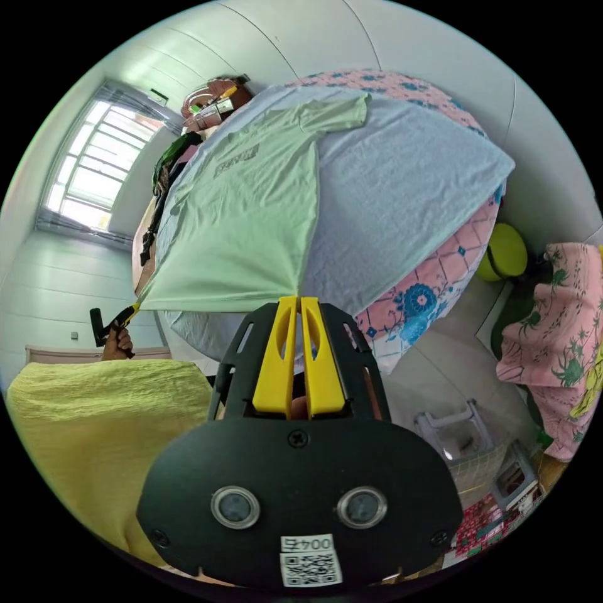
Estimate how far the spot at x=419, y=183 lies from the spot at x=393, y=290 in the physical scene. Measure in cm.
21

Quick one: the spot at x=393, y=290 nearer the lens than the spot at x=229, y=440?
no

Is the spot at x=266, y=184 further back in the scene than the spot at x=233, y=169?
no

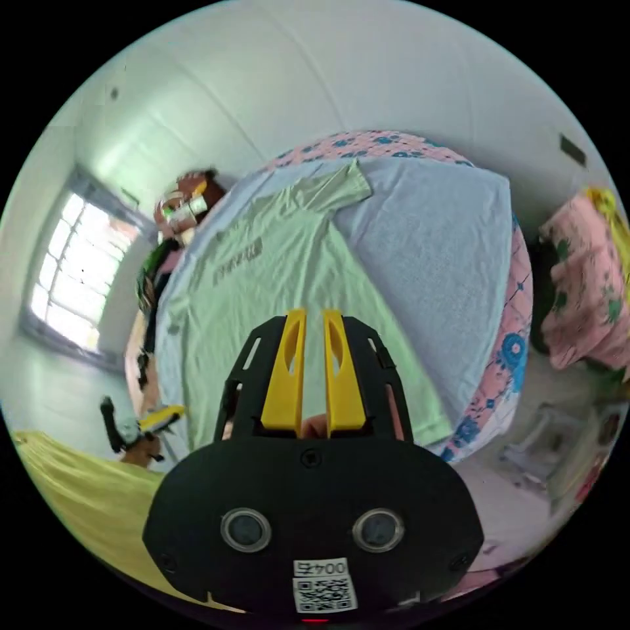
Estimate how far the spot at x=459, y=218 lies from the spot at x=203, y=230 in the physical scene. Measure in cm.
104

Quick one: the spot at x=407, y=223 nearer the lens than the spot at x=233, y=197?
yes

Is the spot at x=158, y=267 further back in the scene than the spot at x=356, y=199?
yes

